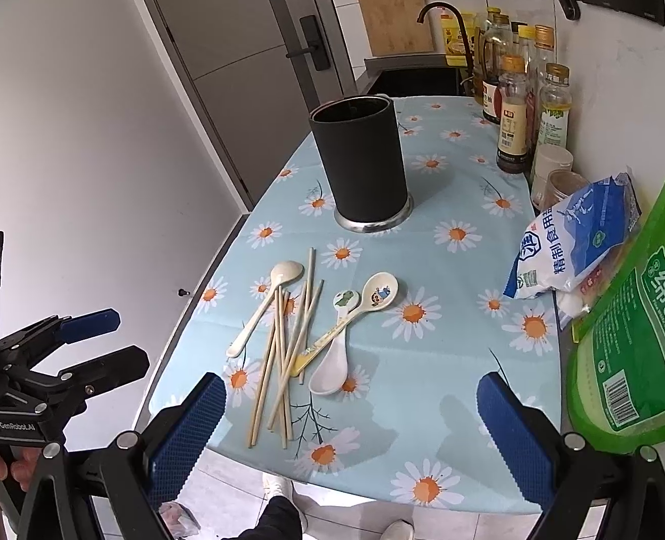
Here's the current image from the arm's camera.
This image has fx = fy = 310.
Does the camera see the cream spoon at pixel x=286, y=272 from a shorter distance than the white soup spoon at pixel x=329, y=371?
No.

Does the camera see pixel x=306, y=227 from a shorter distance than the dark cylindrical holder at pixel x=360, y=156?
No.

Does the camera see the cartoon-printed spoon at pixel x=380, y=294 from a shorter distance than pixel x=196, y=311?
Yes.

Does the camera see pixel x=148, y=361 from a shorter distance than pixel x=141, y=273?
Yes.

